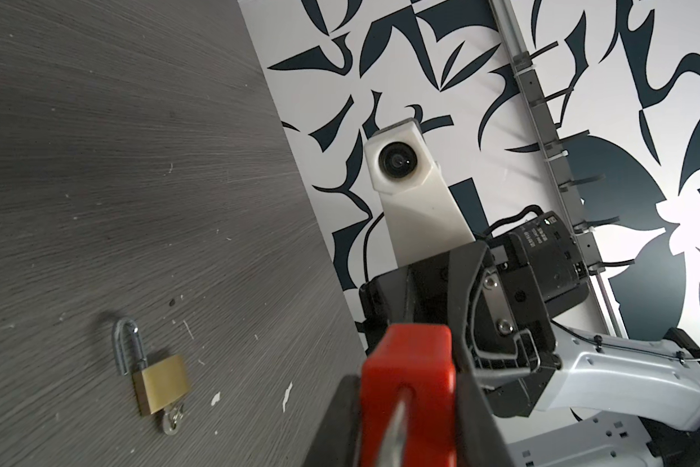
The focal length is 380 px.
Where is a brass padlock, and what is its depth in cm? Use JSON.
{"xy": [159, 382], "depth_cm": 25.1}
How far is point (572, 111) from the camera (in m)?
0.70
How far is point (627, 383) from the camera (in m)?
0.33
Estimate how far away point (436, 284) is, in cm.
20.9
